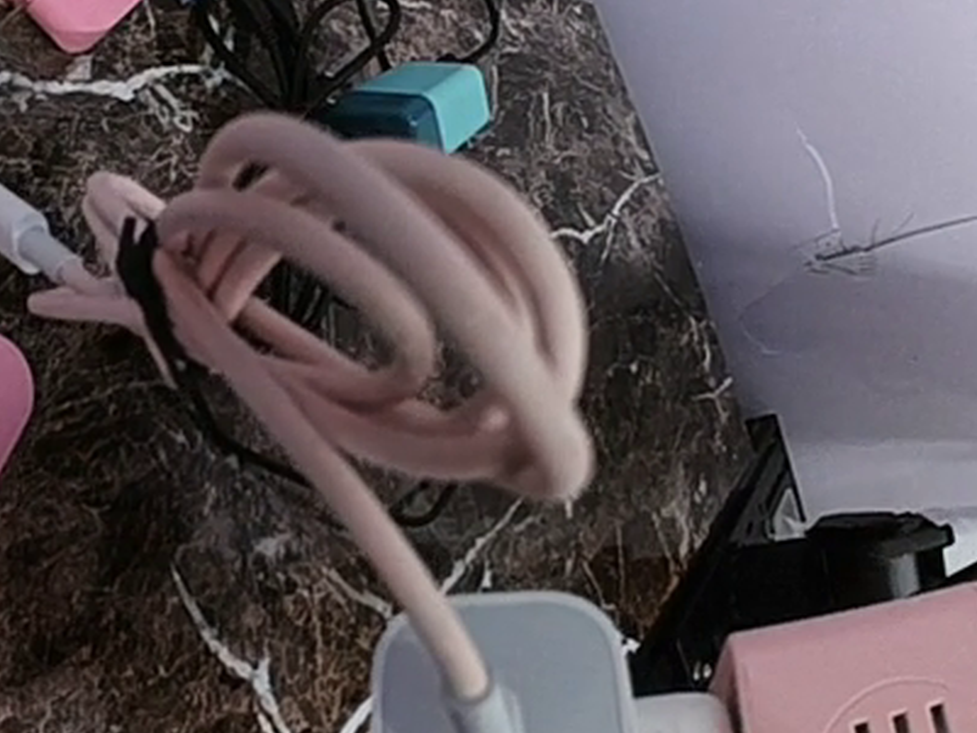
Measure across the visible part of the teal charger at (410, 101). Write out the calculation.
True span ≈ 5.1 cm
Edges: (350, 92), (490, 113)
Span in the image = √((490 - 350)² + (113 - 92)²) = 142 px
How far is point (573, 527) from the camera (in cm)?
41.2
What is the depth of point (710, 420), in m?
0.59
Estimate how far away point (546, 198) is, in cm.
46.2
